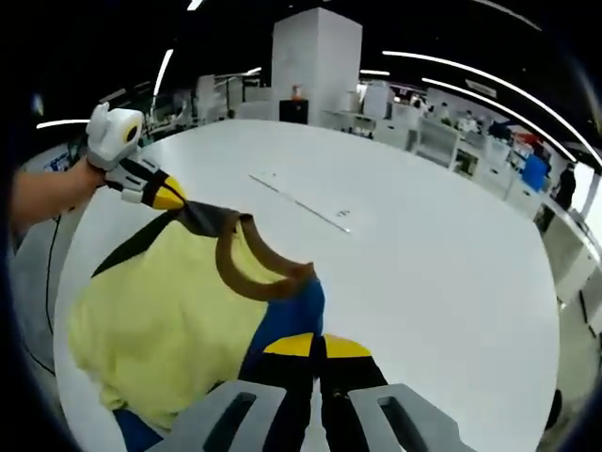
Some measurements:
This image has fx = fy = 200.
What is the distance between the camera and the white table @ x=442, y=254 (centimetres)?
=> 24.5 centimetres
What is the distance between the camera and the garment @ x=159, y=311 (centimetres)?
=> 13.0 centimetres
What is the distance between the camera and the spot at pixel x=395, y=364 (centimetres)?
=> 14.0 centimetres
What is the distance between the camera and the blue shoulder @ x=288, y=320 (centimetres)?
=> 13.8 centimetres
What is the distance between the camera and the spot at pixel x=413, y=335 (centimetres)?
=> 16.0 centimetres
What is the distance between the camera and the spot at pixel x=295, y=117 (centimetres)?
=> 226.9 centimetres
